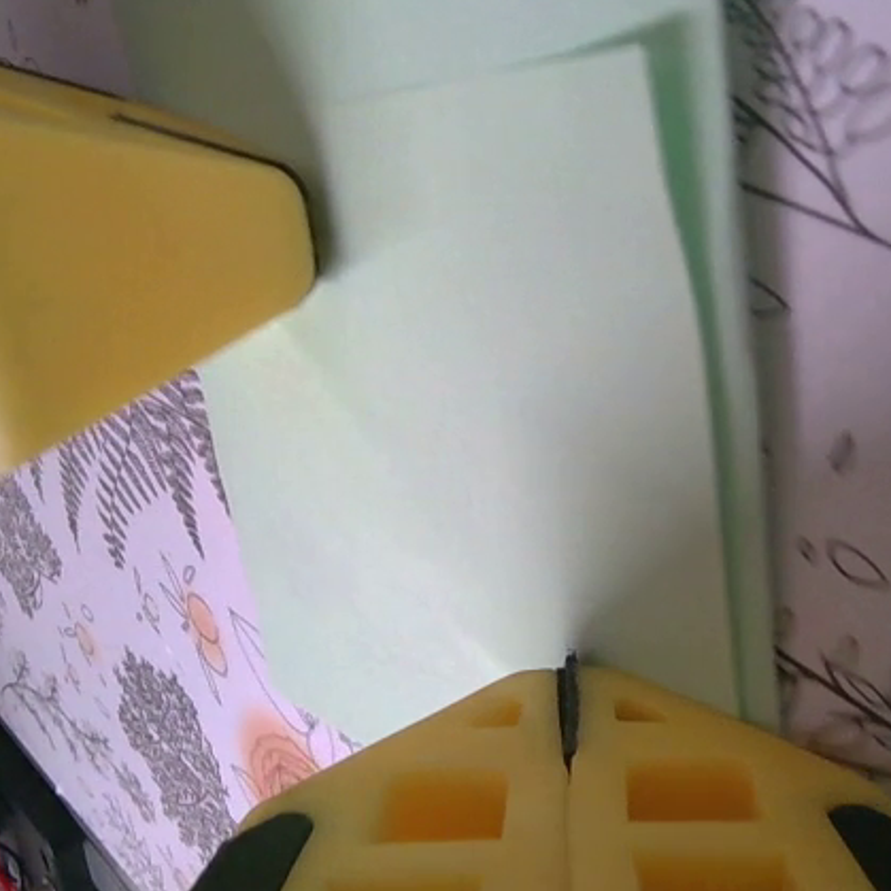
right shift needed to reach the paper seen at (271,5)? Yes or no? no
In the gripper's own coordinates, how far up or down is the paper seen at (271,5) from its approach axis? I need it in m. Use a full sentence. In the gripper frame, the vertical correction needed to align with the paper seen at (271,5) is 0.072 m up.
Robot, how far forward along the gripper's axis is the paper seen at (271,5) from your fingertips? I need it in m. Use a full sentence. The forward offset of the paper seen at (271,5) from the gripper's fingertips along the approach axis is 0.035 m.
